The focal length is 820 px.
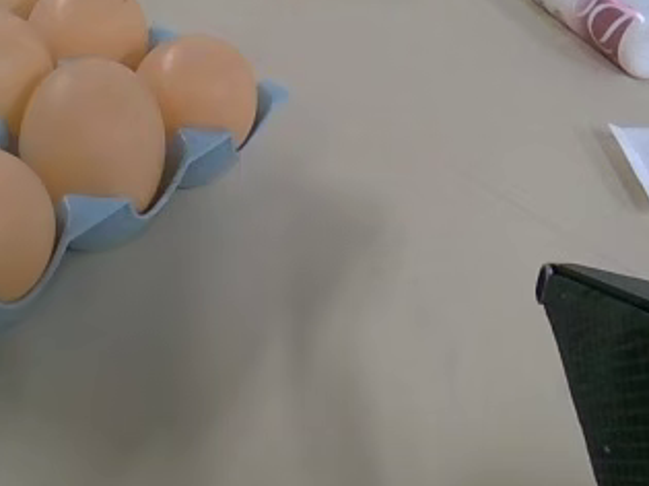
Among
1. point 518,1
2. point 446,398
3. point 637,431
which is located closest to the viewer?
point 637,431

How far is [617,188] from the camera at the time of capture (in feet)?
1.065

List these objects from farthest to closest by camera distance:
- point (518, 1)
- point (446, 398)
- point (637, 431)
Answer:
1. point (518, 1)
2. point (446, 398)
3. point (637, 431)

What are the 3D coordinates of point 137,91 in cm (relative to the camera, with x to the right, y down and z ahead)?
(-5.4, -4.4, 23.1)

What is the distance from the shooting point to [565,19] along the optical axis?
1.473ft

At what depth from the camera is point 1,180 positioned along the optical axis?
0.625ft

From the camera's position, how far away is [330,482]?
0.190 m

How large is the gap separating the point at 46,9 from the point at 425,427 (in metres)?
0.183

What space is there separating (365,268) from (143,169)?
0.077m

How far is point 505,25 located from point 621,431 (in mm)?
393

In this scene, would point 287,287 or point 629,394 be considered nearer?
point 629,394

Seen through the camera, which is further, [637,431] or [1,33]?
[1,33]

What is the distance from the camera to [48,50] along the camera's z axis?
9.58 inches

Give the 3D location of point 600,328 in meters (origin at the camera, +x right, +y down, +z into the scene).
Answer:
(0.030, 0.009, 0.094)

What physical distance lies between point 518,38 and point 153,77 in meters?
0.250

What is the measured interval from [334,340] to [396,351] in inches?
0.68

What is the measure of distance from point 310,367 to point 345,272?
4.5 centimetres

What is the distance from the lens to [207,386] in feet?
0.683

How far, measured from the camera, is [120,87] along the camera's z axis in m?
0.229

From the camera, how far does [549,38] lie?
1.464ft

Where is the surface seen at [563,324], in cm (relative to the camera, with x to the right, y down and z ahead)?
(2.9, 1.0, 10.4)

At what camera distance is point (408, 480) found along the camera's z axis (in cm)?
19.4
